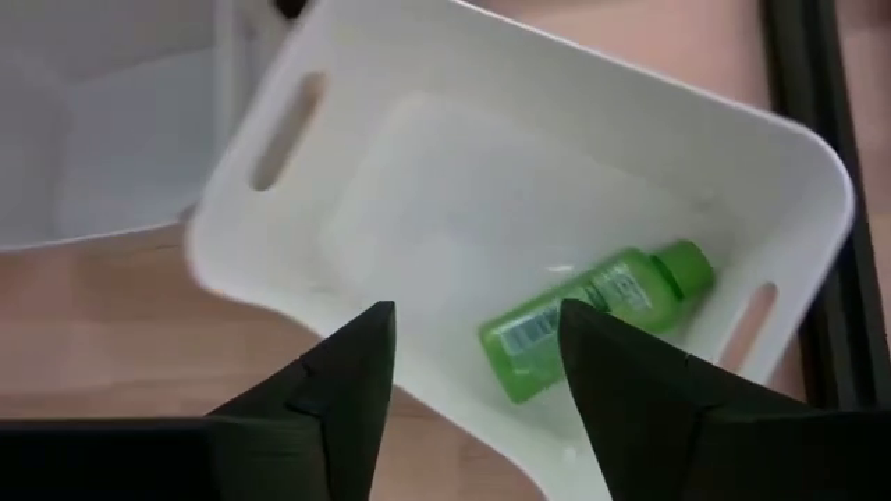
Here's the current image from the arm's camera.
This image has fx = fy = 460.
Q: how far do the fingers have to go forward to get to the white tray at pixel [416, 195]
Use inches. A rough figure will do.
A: 6 inches
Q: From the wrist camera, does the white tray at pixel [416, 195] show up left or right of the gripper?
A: left
